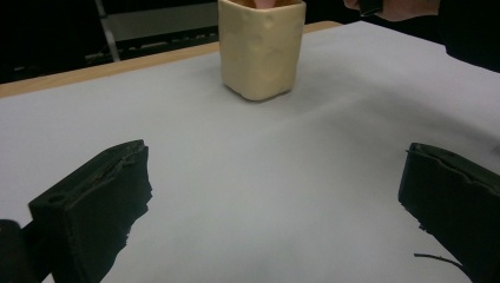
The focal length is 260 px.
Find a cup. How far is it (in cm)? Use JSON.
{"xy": [260, 32], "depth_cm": 27.0}
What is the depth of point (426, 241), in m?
0.190
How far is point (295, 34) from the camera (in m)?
0.297
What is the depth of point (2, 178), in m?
0.223
